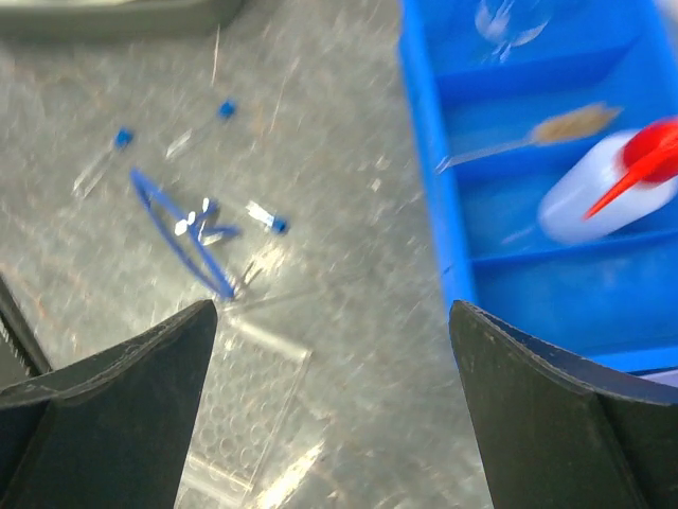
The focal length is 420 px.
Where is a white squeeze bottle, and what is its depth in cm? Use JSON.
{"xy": [622, 180], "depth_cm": 25.1}
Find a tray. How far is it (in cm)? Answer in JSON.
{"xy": [599, 299], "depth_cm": 35.9}
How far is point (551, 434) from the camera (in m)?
0.081
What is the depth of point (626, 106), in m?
0.359
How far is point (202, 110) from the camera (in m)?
0.435
